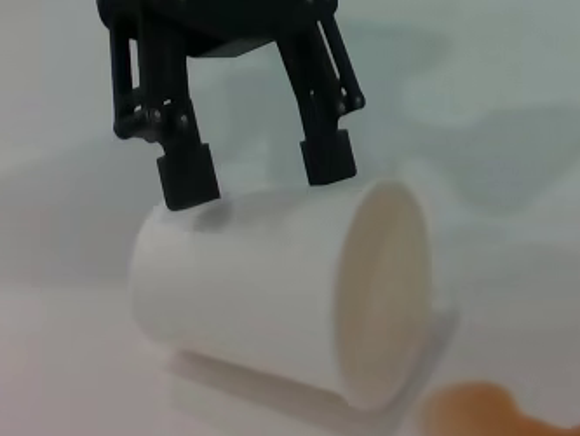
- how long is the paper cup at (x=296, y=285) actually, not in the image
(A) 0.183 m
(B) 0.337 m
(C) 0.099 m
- (C) 0.099 m
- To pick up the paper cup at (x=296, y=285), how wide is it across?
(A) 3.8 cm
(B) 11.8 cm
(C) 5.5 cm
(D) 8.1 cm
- (C) 5.5 cm
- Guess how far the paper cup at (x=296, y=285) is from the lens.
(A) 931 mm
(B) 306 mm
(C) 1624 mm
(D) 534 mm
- (B) 306 mm
